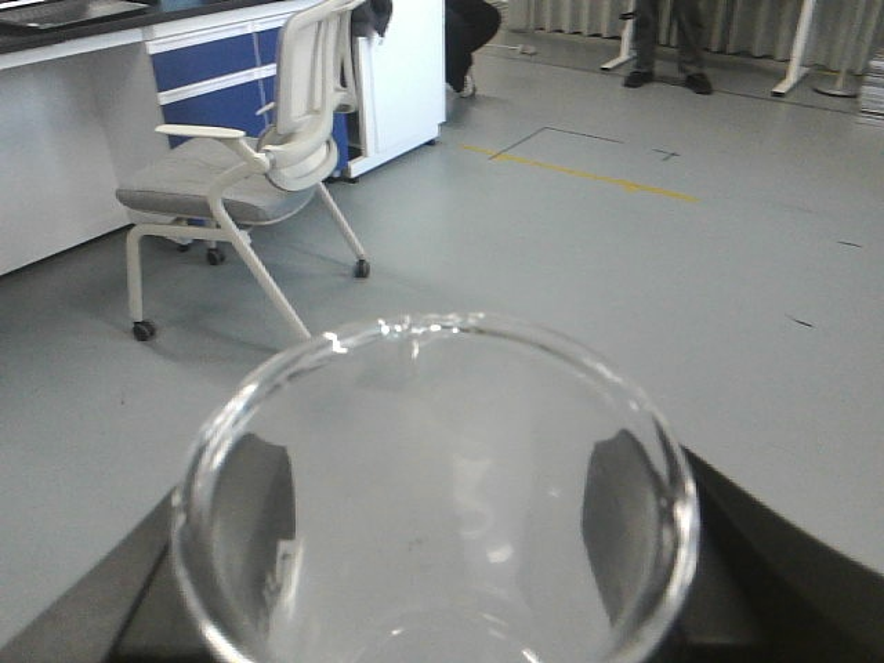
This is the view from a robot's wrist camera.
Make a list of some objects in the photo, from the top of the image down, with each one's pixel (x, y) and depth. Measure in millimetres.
blue and white cabinet: [214, 75], 2159 mm
white desk: [79, 116], 2207 mm
gray office chair: [221, 183], 1594 mm

